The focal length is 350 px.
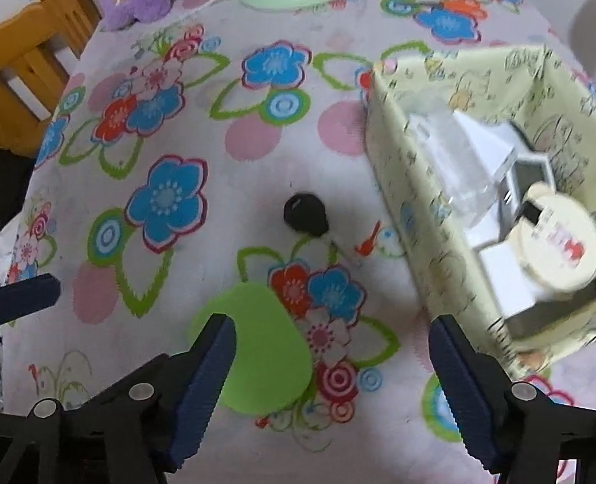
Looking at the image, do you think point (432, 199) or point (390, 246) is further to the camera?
point (390, 246)

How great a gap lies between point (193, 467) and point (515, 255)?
0.267 metres

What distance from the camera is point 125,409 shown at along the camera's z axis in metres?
0.070

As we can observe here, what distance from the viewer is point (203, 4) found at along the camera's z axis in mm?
418

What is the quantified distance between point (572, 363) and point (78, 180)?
48.9 cm

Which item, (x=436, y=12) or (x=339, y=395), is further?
(x=436, y=12)

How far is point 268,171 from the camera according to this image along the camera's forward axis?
11.49 inches

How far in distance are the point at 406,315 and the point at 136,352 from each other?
207 mm

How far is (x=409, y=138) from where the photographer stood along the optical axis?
17.3 cm

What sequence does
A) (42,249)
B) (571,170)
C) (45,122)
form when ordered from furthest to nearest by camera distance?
(45,122), (42,249), (571,170)

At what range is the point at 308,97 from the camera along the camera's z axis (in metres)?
0.319

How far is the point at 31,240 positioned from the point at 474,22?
0.586 meters

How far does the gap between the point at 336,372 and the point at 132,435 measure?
18.2 cm

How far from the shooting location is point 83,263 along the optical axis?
286mm

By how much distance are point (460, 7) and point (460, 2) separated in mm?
17

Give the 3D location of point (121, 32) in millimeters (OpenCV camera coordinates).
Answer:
(-288, -322, 435)

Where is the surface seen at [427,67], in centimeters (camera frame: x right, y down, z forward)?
(8.2, -11.4, 19.8)

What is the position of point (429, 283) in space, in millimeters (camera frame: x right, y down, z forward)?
(76, 24, 193)

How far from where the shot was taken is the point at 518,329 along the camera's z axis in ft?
0.677

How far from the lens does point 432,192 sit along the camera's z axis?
160mm

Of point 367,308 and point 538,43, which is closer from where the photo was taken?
point 367,308

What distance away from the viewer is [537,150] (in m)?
0.239

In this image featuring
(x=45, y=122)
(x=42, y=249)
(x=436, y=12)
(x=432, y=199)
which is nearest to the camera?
(x=432, y=199)
